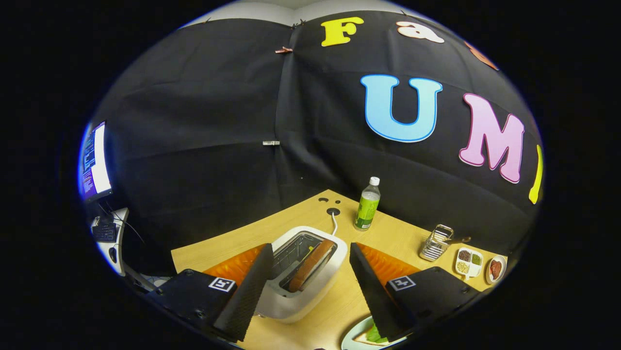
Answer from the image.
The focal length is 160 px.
The point at x=337, y=294 is at a depth of 278 mm.
Between the point at x=336, y=92 and the point at x=205, y=100, the lens is nearest to the point at x=205, y=100.
The distance of the point at x=337, y=170 from the point at x=336, y=92 is about 440 mm.
The camera is separated from the point at x=337, y=218 by 603 mm.
A straight line from the point at x=337, y=294 to the point at x=337, y=218 would be 355 mm long.
The real-world distance between the point at x=208, y=226 and the point at x=205, y=100 is approximately 698 mm.
The camera's distance to the point at x=337, y=170 comes out to 773 mm.
